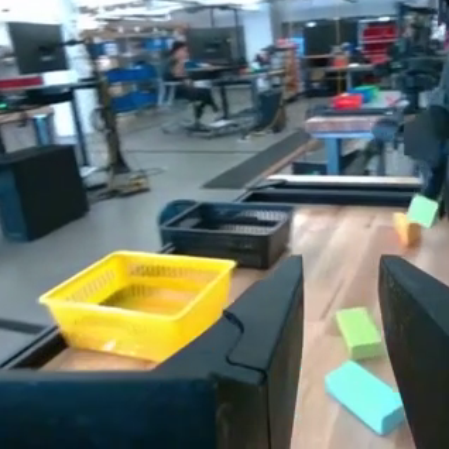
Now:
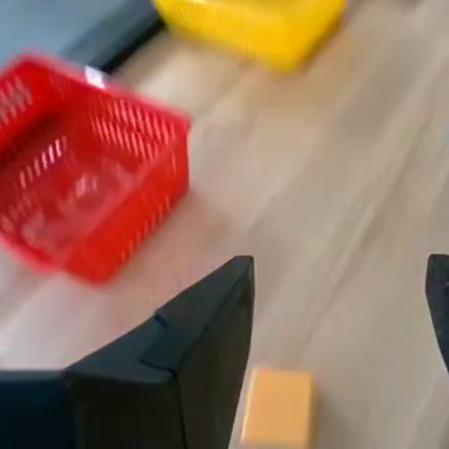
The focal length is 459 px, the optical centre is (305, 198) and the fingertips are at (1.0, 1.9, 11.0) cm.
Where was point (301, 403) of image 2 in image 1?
out of view
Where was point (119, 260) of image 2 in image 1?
out of view
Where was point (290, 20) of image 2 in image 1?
[178, 319]
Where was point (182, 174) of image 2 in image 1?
out of view
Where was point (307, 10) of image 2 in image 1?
[191, 308]
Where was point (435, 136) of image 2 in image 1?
[316, 396]
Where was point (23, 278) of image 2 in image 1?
out of view
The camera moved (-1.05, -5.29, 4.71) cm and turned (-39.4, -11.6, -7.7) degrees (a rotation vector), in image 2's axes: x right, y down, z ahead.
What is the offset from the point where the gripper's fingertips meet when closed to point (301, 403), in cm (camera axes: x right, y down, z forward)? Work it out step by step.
Match in image 1: out of view, so can't triangulate
Estimated depth ≈ 20.0 cm
Right of the camera = (x - centre x) · depth / focal length = (301 - 305) · 20.0 / 459 = -0.2 cm
Down from the camera = (y - centre y) · depth / focal length = (403 - 198) · 20.0 / 459 = 8.9 cm
From the fingertips = (right, down, depth) - fingertips = (-0.2, 8.9, 20.0) - (1.0, 1.9, 11.0) = (-1.2, 7.0, 9.0) cm
Would the fingertips close on that exact spot? no
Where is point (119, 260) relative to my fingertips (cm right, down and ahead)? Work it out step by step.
Match in image 1: out of view, so can't triangulate
Estimated depth ≈ 26.8 cm
Right of the camera = (x - centre x) · depth / focal length = (119 - 305) · 26.8 / 459 = -10.9 cm
Down from the camera = (y - centre y) · depth / focal length = (260 - 198) · 26.8 / 459 = 3.6 cm
From the fingertips = (right, down, depth) - fingertips = (-10.9, 3.6, 26.8) - (1.0, 1.9, 11.0) = (-11.9, 1.7, 15.8) cm
Would the fingertips close on that exact spot? no
